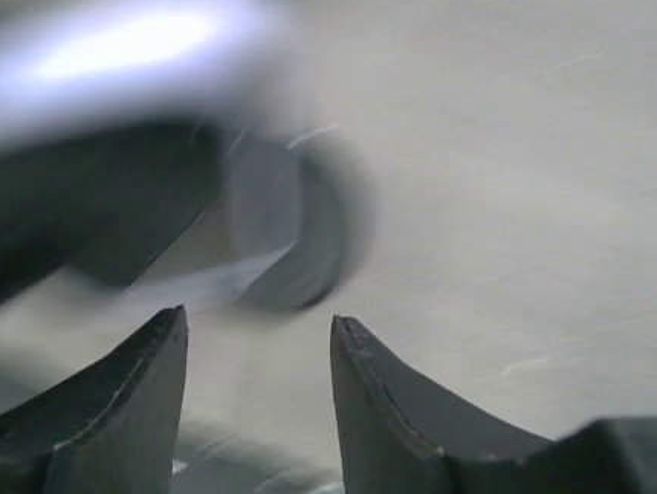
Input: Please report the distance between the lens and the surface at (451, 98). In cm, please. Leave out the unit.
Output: 38.7
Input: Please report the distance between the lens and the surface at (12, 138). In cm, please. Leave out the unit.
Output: 7.7
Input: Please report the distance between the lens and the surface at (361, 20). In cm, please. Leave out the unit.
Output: 39.6
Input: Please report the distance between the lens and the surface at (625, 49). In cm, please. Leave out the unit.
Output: 39.9
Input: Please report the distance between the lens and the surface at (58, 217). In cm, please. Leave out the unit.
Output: 8.3
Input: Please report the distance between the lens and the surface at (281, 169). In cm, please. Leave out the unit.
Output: 36.7
